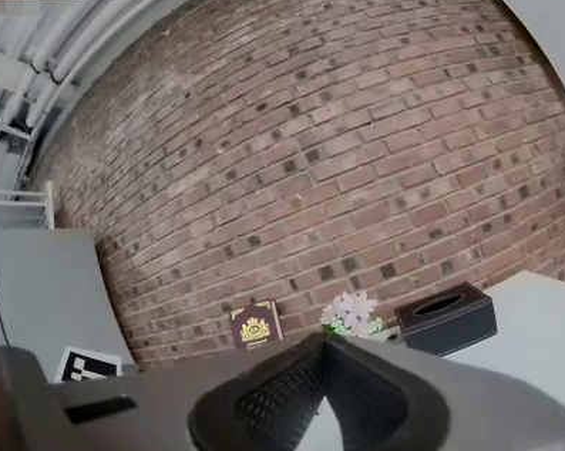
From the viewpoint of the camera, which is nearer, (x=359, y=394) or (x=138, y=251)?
(x=359, y=394)

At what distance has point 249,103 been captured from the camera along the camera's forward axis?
2.348 ft

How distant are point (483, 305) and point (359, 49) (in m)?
0.851

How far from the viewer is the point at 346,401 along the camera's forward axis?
7.8 cm

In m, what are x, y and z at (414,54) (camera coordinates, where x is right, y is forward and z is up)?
(0.424, 0.532, 0.598)

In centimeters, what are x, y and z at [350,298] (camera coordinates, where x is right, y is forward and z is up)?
(15.4, 46.4, -17.0)

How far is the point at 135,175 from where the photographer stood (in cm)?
89.3

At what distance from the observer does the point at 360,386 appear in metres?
0.070

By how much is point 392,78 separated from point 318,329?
0.857m

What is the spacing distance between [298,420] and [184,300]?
85.1cm

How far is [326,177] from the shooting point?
0.632 m

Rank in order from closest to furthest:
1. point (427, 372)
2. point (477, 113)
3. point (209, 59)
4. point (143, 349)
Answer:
point (427, 372), point (477, 113), point (209, 59), point (143, 349)

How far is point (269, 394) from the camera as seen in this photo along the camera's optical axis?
66 millimetres

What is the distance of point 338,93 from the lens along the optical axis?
2.029ft

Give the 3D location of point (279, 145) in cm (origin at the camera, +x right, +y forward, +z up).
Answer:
(-1.4, 68.0, 25.8)

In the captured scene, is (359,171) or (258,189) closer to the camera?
(359,171)

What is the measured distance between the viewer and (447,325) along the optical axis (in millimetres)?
328

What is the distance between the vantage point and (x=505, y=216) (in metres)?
0.450

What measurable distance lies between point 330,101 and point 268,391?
0.741 m

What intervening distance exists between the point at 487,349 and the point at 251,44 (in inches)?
47.22

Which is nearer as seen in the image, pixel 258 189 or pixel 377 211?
pixel 377 211

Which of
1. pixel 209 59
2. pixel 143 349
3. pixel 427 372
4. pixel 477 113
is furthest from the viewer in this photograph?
pixel 143 349

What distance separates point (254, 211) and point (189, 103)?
1.777ft
